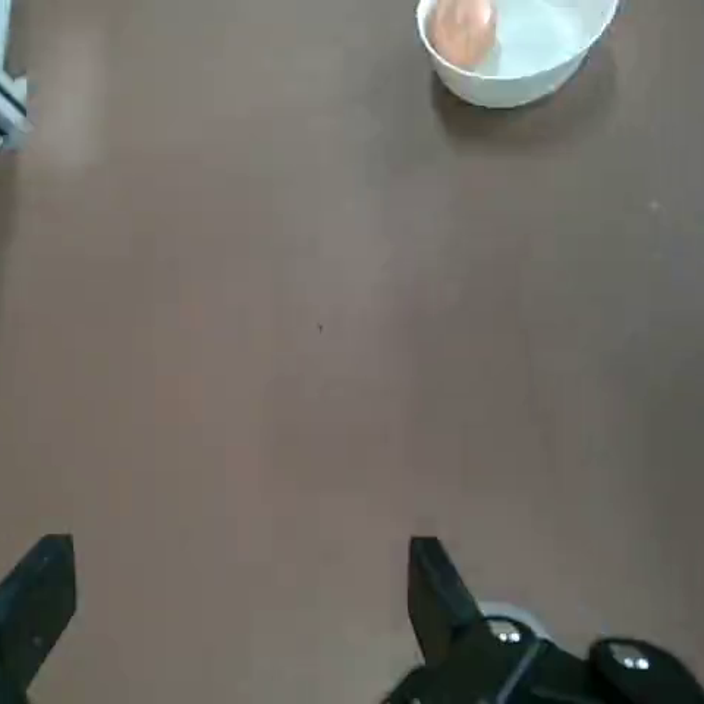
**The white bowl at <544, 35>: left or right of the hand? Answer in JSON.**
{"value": "right"}

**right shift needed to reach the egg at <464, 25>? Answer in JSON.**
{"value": true}

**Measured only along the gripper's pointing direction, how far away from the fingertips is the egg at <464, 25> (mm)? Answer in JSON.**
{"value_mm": 271}

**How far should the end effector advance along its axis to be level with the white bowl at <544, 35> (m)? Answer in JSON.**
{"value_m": 0.275}

